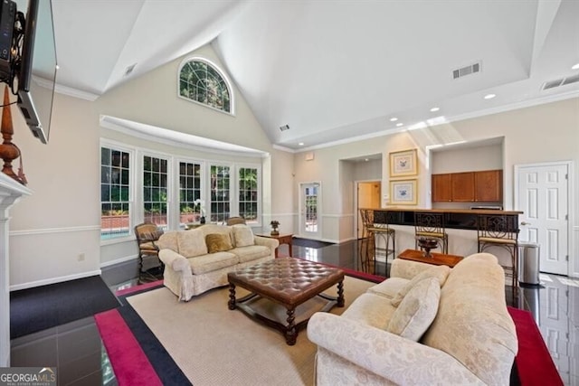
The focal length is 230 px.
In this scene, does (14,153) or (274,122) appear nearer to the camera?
(14,153)

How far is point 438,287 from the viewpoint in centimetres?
148

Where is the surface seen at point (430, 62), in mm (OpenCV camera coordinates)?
(2453, -2272, 4074)

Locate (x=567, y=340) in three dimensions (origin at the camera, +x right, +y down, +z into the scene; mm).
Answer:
(2702, 1432, 2270)

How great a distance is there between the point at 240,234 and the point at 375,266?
2727 millimetres

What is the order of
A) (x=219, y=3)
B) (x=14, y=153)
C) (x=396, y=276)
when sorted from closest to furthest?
(x=14, y=153)
(x=396, y=276)
(x=219, y=3)

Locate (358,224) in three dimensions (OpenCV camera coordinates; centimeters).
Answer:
(236, 108, 795)

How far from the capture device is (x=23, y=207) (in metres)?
3.48

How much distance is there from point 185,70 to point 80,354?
566 centimetres

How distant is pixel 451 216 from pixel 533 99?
2740mm

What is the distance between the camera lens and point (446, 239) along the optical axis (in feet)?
13.6

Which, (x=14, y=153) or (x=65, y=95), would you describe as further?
(x=65, y=95)

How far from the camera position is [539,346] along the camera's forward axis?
2146mm

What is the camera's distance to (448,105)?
15.4 feet

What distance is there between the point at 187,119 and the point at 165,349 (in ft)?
15.8

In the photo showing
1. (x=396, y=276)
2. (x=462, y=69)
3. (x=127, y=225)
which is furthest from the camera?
(x=127, y=225)

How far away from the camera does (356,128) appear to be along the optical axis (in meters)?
6.22

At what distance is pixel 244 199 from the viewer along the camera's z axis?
765 centimetres

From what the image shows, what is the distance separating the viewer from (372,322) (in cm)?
168

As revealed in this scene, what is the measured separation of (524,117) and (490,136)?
57 centimetres

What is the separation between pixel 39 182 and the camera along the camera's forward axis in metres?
3.59

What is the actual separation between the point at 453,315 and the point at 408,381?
0.39m

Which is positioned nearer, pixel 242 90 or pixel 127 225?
pixel 127 225
